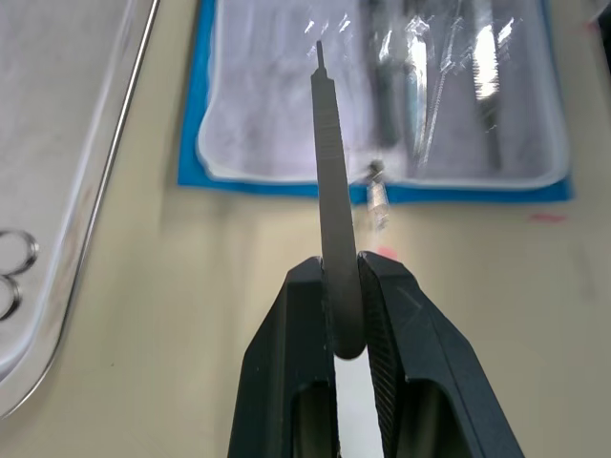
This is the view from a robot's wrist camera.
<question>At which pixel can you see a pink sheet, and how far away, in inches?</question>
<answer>I don't see a pink sheet.</answer>
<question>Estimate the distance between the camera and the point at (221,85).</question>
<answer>Its depth is about 7.1 inches.</answer>
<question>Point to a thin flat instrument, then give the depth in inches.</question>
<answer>(334,192), 4.0 inches</answer>
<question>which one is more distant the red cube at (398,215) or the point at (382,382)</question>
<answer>There isn't a red cube in this view.</answer>
